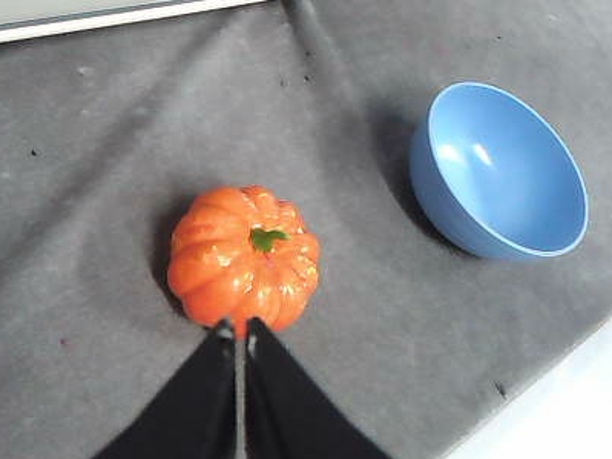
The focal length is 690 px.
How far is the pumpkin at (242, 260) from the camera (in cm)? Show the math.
True span ≈ 8.4 cm
Endpoints: (169, 260), (319, 260)
Apparent span = 319 - 169 = 150 px
Distance from the camera = focal length × true span / apparent span = 690 × 8.4 / 150 = 38.6 cm
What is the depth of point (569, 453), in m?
0.447
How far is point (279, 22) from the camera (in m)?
0.527
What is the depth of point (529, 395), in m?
0.457
